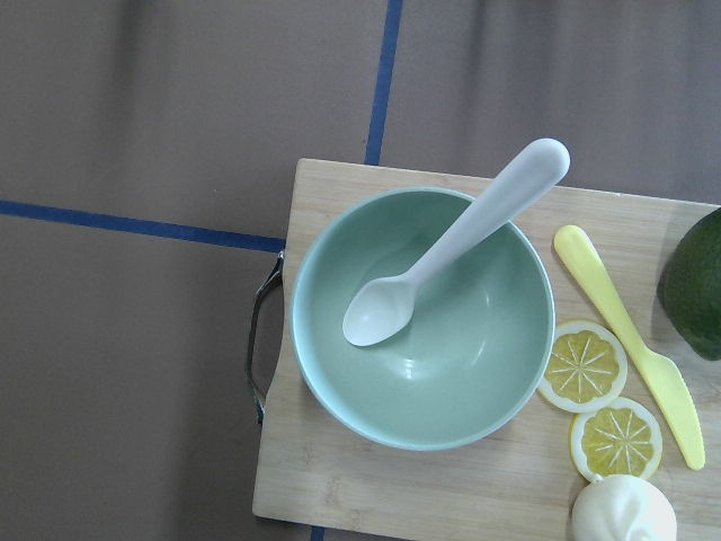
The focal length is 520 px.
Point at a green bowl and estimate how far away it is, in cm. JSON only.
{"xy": [439, 386], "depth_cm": 30.4}
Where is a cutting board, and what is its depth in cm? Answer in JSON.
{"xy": [509, 485], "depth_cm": 33.5}
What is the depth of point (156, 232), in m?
0.368
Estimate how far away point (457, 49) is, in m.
0.359
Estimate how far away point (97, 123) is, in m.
0.372
